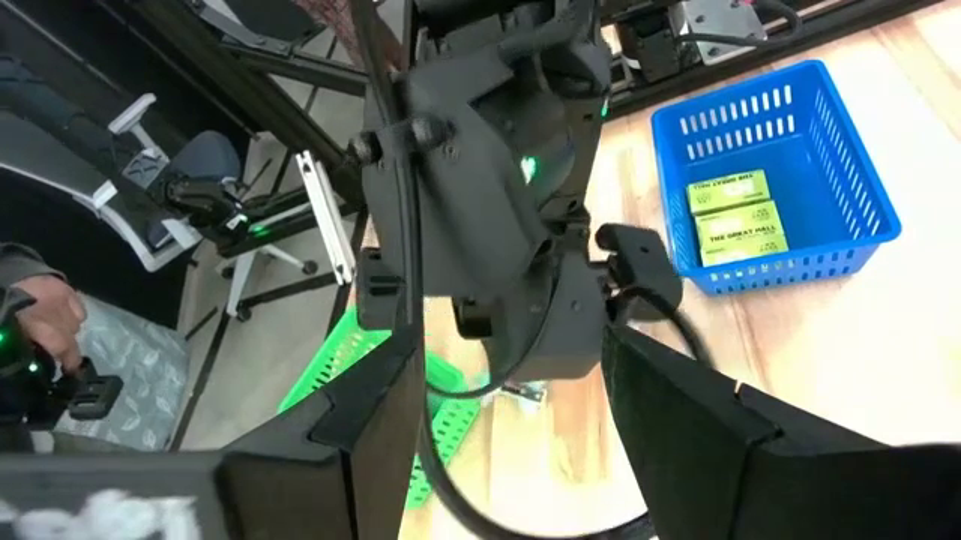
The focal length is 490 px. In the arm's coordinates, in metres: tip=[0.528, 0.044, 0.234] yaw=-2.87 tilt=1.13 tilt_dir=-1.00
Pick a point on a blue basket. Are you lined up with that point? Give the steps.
Blue basket: pixel (841, 246)
Going straight down, the gripper lands at: (725, 536)
Error right in the picture ~ 0.108 m
Error up in the picture ~ 0.127 m
Picture right, in the arm's axes = (cos(yaw), sin(yaw)) = (cos(-2.87), sin(-2.87)) = (-0.963, -0.268)
Picture up, in the arm's axes = (-sin(yaw), cos(yaw)) = (0.268, -0.963)
Move = error right * picture right + error up * picture up = 0.108 * (-0.963, -0.268) + 0.127 * (0.268, -0.963) = (-0.070, -0.151) m
Target = tip + move = (0.528, 0.044) + (-0.070, -0.151) = (0.458, -0.107) m
Length of the move = sqrt((-0.070)**2 + (-0.151)**2) = 0.166 m
Lined up (within 0.02 m)? 0.166 >= 0.02, so no
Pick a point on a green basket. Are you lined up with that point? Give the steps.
Green basket: pixel (334, 354)
Going straight down, the gripper lands at: (725, 536)
Error right in the picture ~ -0.269 m
Error up in the picture ~ 0.160 m
Picture right, in the arm's axes = (cos(yaw), sin(yaw)) = (cos(-2.87), sin(-2.87)) = (-0.963, -0.268)
Picture up, in the arm's axes = (-sin(yaw), cos(yaw)) = (0.268, -0.963)
Move = error right * picture right + error up * picture up = -0.269 * (-0.963, -0.268) + 0.160 * (0.268, -0.963) = (0.302, -0.082) m
Target = tip + move = (0.528, 0.044) + (0.302, -0.082) = (0.830, -0.038) m
Length of the move = sqrt(0.302**2 + (-0.082)**2) = 0.313 m
Lined up (within 0.02 m)? 0.313 >= 0.02, so no
